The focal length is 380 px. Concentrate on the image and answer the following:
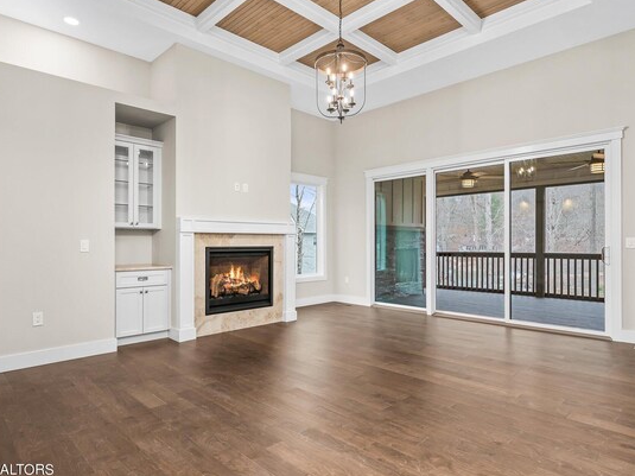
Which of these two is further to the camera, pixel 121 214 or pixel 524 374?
pixel 121 214

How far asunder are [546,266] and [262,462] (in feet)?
15.9

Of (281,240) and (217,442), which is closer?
(217,442)

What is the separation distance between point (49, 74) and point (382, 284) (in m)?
5.60

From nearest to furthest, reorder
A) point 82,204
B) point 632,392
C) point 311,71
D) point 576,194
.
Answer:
point 632,392
point 82,204
point 576,194
point 311,71

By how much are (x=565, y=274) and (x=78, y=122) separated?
6.39 m

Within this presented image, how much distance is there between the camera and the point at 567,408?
8.72 feet

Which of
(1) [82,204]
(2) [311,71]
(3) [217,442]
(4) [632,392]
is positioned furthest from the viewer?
(2) [311,71]

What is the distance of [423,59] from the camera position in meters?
5.33

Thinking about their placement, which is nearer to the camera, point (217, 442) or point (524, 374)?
point (217, 442)

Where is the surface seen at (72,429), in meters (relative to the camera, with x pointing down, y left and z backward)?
(1.21, 1.55, -2.47)

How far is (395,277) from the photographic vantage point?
6.79m

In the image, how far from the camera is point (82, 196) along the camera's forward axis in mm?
4136

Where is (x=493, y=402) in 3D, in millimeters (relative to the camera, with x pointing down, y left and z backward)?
(1200, -1279, -2767)

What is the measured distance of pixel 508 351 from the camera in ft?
13.3

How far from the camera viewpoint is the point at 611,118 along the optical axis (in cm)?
449

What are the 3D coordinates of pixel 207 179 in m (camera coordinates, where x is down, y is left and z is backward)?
(-0.76, 1.43, -5.04)

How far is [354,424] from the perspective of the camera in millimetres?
2462

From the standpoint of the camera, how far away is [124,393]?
3.04 metres

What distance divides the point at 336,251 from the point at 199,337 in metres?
3.48

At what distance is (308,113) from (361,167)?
143 centimetres

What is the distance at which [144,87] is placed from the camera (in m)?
5.32

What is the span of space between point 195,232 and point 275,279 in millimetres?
1431
